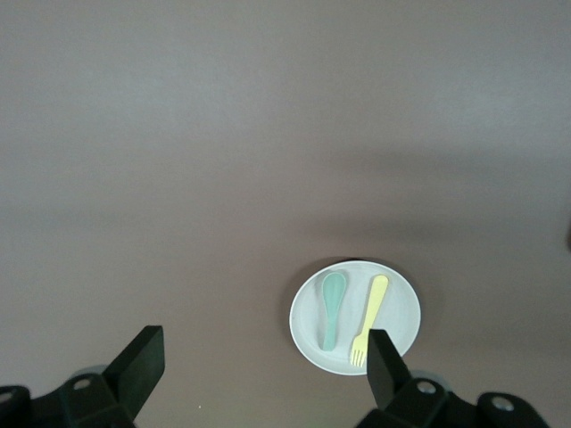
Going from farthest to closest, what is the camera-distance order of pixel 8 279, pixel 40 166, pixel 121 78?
pixel 8 279
pixel 40 166
pixel 121 78

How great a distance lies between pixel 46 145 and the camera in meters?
0.49

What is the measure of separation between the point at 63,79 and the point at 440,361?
0.71 m

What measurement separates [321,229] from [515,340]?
36.6cm

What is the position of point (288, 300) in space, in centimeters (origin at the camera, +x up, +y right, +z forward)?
(-12.9, 0.0, 54.4)

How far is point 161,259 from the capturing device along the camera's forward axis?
52.9 cm

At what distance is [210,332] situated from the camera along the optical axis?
1.840ft

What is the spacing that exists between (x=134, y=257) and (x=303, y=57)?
38.1 centimetres

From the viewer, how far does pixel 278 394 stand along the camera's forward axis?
0.59 meters

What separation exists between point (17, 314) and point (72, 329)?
9.0cm

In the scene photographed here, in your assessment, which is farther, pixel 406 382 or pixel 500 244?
pixel 500 244

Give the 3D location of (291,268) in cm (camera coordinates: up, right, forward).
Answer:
(-7.8, 0.5, 53.0)

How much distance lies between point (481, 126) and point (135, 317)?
1.948 feet

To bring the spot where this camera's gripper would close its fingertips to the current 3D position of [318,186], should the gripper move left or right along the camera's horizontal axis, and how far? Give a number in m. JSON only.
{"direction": "right", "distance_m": 0.053}

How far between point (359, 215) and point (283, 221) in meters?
0.11

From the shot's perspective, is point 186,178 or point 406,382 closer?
point 406,382

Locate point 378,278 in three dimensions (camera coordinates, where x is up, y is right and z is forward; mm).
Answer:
(-92, 136, 521)

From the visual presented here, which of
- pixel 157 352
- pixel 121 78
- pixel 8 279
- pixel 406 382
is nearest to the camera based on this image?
pixel 406 382

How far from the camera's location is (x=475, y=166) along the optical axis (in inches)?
19.00

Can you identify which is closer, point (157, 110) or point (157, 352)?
point (157, 352)

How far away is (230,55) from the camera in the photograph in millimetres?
452

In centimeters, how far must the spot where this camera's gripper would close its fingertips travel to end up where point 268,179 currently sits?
35.0

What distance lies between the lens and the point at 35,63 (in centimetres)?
45.9

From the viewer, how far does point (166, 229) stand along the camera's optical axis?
0.52 meters

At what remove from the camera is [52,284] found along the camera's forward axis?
54.4 centimetres

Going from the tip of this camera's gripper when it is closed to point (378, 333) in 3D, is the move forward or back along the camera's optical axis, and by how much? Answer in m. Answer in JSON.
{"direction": "back", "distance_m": 0.022}

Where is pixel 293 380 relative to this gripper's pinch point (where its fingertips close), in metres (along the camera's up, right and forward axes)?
(-0.213, 0.018, 0.418)
